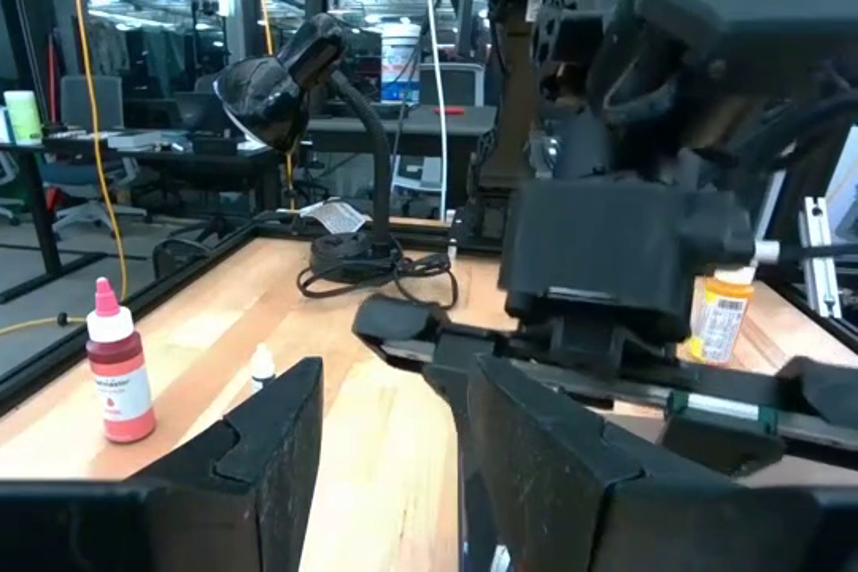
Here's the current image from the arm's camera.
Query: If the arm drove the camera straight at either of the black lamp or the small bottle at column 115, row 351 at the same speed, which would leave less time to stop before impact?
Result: the small bottle
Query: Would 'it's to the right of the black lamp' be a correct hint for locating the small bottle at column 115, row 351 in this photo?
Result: no
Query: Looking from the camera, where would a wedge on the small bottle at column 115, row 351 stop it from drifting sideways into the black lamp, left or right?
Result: right
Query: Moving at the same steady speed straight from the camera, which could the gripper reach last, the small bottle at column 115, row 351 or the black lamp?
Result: the black lamp
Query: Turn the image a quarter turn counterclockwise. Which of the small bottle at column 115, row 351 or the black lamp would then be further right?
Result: the small bottle
